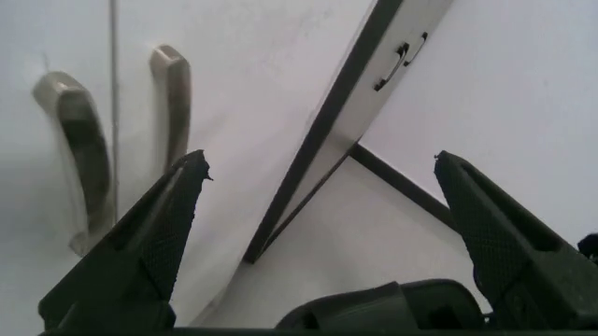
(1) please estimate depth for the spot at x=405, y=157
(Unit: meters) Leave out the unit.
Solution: 1.017
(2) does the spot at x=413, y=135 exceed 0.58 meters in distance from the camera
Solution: Yep
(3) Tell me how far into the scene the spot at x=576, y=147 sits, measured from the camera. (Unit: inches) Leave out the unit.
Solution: 31.3
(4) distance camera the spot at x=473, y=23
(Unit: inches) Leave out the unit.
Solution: 30.0
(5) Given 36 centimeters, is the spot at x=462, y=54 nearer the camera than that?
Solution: Nope
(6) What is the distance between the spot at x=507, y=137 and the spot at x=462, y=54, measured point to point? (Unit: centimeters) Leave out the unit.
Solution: 26.8
